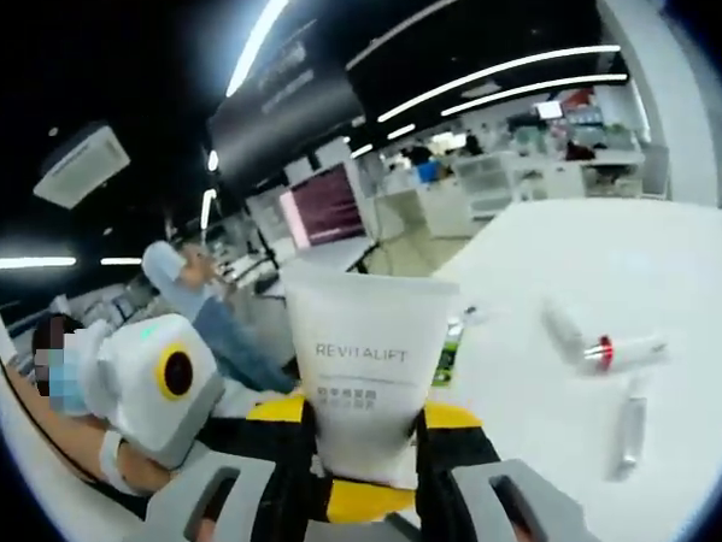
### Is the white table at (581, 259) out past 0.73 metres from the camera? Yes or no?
no

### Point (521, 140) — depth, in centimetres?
323.1 centimetres

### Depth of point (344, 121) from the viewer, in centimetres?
49.9 centimetres

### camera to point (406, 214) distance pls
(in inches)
141.7 inches

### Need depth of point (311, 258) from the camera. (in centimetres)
76.5 centimetres

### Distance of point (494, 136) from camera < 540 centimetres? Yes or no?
yes

